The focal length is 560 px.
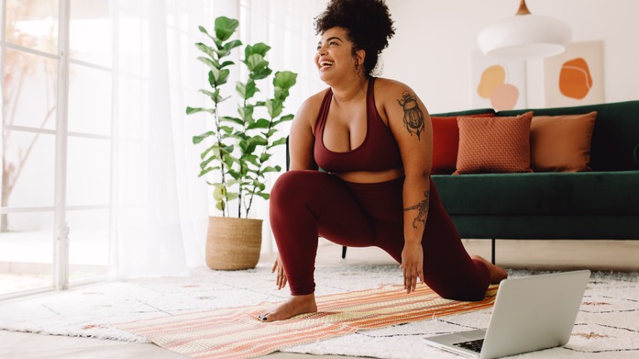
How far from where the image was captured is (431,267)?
5.55 feet

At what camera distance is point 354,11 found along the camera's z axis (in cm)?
166

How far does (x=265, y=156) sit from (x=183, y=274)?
2.66 feet

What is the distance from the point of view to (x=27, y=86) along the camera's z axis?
98.8 inches

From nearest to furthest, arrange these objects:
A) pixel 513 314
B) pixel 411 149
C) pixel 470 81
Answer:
pixel 513 314 → pixel 411 149 → pixel 470 81

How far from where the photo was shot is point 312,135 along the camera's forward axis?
175 centimetres

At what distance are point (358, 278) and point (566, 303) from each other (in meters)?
1.44

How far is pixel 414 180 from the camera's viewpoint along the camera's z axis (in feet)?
5.07

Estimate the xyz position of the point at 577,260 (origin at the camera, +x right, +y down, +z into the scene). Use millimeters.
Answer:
(1556, 487, 3357)

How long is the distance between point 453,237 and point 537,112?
200cm

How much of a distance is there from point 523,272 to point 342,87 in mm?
1578

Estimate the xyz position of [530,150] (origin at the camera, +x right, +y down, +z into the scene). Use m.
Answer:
(1.17, -0.16, 3.10)

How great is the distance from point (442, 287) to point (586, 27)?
441 centimetres

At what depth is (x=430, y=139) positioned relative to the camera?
62.1 inches

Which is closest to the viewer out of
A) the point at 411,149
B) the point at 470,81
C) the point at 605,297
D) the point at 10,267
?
the point at 411,149

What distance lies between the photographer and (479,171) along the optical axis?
3.04 m

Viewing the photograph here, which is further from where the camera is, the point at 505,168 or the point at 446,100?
the point at 446,100

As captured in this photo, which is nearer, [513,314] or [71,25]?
[513,314]

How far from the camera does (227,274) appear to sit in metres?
2.84

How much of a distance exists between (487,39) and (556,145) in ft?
2.58

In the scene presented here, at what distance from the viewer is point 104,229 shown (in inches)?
113

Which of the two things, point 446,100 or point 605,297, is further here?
point 446,100

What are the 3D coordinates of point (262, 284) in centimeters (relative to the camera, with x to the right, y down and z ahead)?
(-25, 45, 245)
